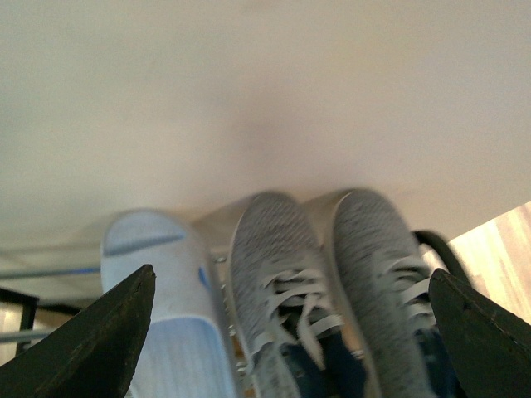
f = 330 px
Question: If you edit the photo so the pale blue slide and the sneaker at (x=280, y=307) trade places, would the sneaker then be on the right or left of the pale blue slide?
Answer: left

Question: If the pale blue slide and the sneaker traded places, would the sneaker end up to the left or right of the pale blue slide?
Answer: left

